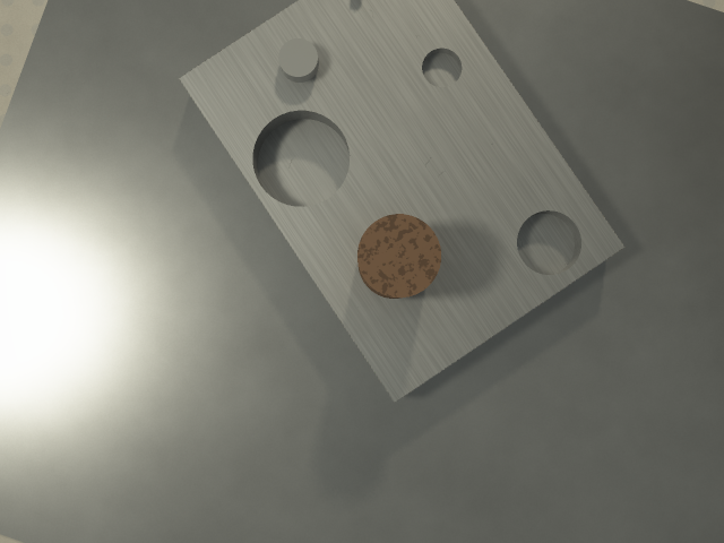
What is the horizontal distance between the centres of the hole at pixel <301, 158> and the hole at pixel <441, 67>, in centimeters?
9 centimetres.
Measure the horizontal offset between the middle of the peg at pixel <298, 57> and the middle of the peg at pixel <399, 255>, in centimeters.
12 centimetres.
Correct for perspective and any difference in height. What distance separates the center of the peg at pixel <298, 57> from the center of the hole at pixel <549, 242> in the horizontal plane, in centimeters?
17 centimetres.
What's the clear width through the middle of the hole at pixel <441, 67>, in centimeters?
2 centimetres.
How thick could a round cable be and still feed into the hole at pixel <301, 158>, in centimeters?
5 centimetres.
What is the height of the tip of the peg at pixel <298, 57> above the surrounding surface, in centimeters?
1 centimetre.
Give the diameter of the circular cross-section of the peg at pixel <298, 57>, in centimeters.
2 centimetres.
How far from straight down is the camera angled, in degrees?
3°.
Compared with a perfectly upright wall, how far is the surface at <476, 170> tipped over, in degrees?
90°.
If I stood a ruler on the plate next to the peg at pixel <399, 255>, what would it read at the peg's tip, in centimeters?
5 centimetres.
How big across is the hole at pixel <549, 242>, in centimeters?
4 centimetres.
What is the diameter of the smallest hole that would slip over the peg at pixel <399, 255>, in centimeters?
4 centimetres.
